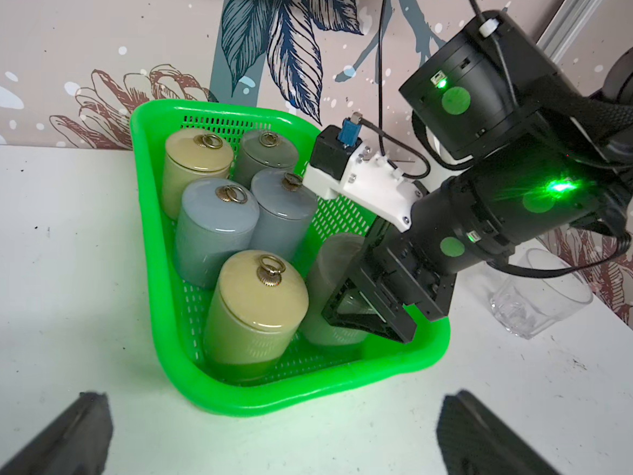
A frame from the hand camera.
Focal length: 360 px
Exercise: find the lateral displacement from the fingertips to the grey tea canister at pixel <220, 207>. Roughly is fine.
0.06 metres to the left
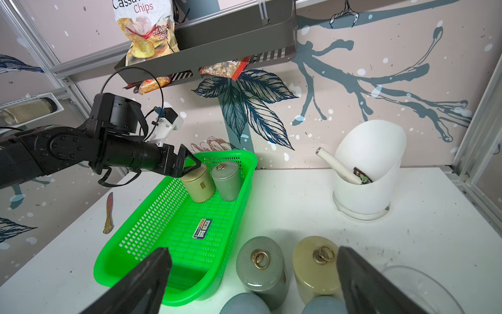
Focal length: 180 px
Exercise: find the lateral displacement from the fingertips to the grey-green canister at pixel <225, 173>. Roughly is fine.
0.07 metres to the left
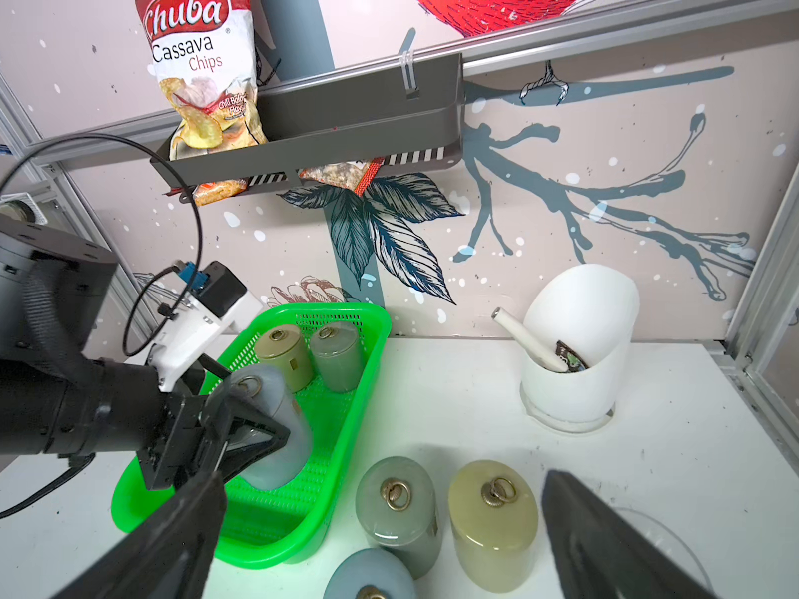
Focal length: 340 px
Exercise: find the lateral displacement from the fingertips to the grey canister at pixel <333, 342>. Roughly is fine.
0.08 metres to the left
